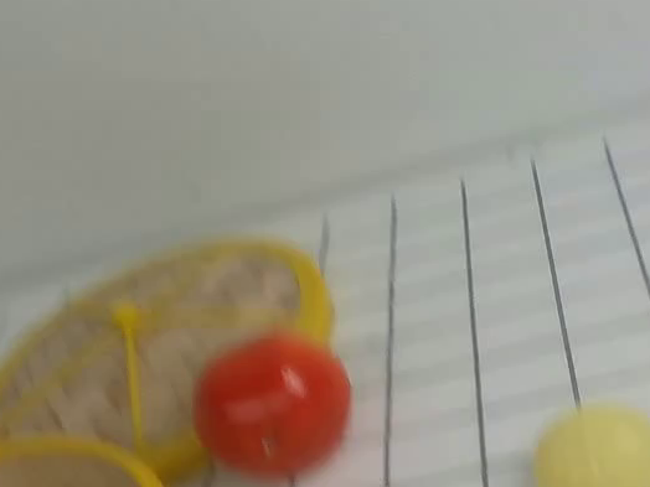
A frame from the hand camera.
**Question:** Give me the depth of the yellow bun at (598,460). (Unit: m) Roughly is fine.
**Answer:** 0.45

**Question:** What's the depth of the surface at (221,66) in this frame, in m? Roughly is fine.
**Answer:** 0.72

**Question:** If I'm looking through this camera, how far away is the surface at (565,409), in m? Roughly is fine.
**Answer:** 0.53

